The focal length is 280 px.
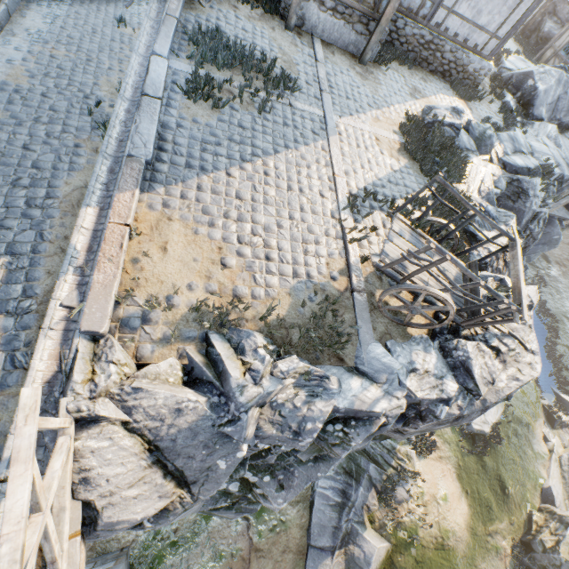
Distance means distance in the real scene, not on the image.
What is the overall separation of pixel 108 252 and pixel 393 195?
18.9 ft

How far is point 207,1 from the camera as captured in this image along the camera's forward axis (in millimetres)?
7883

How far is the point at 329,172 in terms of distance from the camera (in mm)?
6547

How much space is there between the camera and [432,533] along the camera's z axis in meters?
10.8

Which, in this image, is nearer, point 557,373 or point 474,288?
point 474,288

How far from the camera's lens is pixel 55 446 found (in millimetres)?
2723

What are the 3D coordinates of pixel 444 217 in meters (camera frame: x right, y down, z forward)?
(3.99, -1.68, 7.11)

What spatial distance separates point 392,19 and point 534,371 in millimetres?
11710

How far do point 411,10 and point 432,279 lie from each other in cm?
1056

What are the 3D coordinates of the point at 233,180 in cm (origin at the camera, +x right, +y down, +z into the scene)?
(-98, -199, 546)

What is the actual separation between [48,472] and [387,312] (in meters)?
4.96

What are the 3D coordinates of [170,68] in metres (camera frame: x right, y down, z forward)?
(-2.49, -4.70, 6.20)

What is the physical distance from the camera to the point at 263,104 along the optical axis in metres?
6.39

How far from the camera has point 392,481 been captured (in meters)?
11.0

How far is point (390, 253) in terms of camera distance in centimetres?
473

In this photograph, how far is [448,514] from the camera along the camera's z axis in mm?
11664

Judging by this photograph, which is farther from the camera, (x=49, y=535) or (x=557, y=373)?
(x=557, y=373)

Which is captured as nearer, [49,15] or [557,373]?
[49,15]

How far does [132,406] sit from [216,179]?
4.00 m

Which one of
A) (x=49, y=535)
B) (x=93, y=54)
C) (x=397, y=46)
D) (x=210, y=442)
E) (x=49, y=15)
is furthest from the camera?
(x=397, y=46)

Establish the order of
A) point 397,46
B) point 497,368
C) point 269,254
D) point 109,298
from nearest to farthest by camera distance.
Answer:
1. point 109,298
2. point 269,254
3. point 497,368
4. point 397,46

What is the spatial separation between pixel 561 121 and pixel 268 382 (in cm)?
1755

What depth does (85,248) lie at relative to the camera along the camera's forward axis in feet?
13.2
